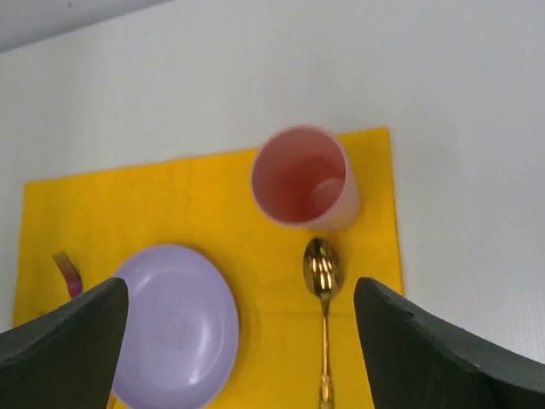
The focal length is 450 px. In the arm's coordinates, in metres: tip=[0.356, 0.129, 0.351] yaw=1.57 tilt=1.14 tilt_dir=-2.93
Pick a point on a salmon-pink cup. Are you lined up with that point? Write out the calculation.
Salmon-pink cup: pixel (303, 178)
Where the gripper would land, going straight down: (380, 313)
Gap right in the picture ≈ -0.062 m
Gap up in the picture ≈ 0.134 m
Picture right, in the arm's axes = (cos(yaw), sin(yaw)) = (cos(1.57), sin(1.57)) = (0.001, 1.000)
Picture up, in the arm's axes = (-sin(yaw), cos(yaw)) = (-1.000, 0.001)
Move = gap right × picture right + gap up × picture up = -0.062 × (0.001, 1.000) + 0.134 × (-1.000, 0.001) = (-0.134, -0.062) m
New position = tip + move = (0.356, 0.129) + (-0.134, -0.062) = (0.222, 0.067) m
Distance to move = √((-0.134)² + (-0.062)²) = 0.148 m
Lined up (within 0.02 m)? 0.148 ≥ 0.02, so no
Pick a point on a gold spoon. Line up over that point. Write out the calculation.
Gold spoon: pixel (321, 262)
Where the gripper would land, going straight down: (380, 313)
Gap right in the picture ≈ -0.052 m
Gap up in the picture ≈ 0.051 m
Picture right, in the arm's axes = (cos(yaw), sin(yaw)) = (cos(1.57), sin(1.57)) = (0.001, 1.000)
Picture up, in the arm's axes = (-sin(yaw), cos(yaw)) = (-1.000, 0.001)
Move = gap right × picture right + gap up × picture up = -0.052 × (0.001, 1.000) + 0.051 × (-1.000, 0.001) = (-0.051, -0.052) m
New position = tip + move = (0.356, 0.129) + (-0.051, -0.052) = (0.305, 0.077) m
Distance to move = √((-0.051)² + (-0.052)²) = 0.073 m
Lined up already (within 0.02 m)? 0.073 ≥ 0.02, so no
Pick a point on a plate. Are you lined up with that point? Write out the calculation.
Plate: pixel (176, 361)
Where the gripper would land, going straight down: (380, 313)
Gap right in the picture ≈ -0.237 m
Gap up in the picture ≈ -0.055 m
Picture right, in the arm's axes = (cos(yaw), sin(yaw)) = (cos(1.57), sin(1.57)) = (0.001, 1.000)
Picture up, in the arm's axes = (-sin(yaw), cos(yaw)) = (-1.000, 0.001)
Move = gap right × picture right + gap up × picture up = -0.237 × (0.001, 1.000) + (-0.055) × (-1.000, 0.001) = (0.055, -0.237) m
New position = tip + move = (0.356, 0.129) + (0.055, -0.237) = (0.411, -0.108) m
Distance to move = √(0.055² + (-0.237)²) = 0.243 m
Lined up (within 0.02 m)? 0.243 ≥ 0.02, so no
